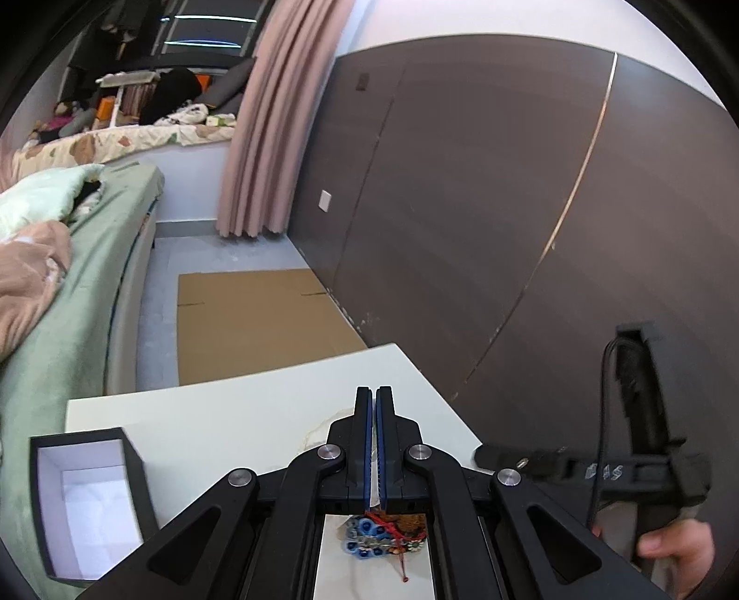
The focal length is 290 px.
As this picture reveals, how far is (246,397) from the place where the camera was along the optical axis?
0.865 feet

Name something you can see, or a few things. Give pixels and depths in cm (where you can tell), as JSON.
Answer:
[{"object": "bed", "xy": [78, 323]}, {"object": "dark wardrobe wall", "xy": [486, 207], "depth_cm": 64.4}]

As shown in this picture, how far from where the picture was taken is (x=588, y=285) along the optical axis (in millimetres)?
452

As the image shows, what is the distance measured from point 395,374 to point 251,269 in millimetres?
1148

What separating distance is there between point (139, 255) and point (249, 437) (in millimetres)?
879

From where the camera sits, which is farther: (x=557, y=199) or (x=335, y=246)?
(x=335, y=246)

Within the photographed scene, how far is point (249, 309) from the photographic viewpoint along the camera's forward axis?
41.65 inches

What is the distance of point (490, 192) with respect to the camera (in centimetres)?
63.1

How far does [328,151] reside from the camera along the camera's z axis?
1.269 metres

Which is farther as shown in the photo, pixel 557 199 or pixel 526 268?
pixel 526 268

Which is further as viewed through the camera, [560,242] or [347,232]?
[347,232]

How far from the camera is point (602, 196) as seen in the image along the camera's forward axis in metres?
0.406

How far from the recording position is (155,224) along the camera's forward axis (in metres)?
1.124

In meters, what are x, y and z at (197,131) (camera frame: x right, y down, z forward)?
(-0.892, -0.903, 1.108)

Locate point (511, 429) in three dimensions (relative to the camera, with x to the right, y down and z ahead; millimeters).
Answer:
(354, 316, 597)

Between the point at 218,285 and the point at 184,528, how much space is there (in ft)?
4.089

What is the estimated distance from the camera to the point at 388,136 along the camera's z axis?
0.918 metres

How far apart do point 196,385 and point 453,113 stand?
880 millimetres
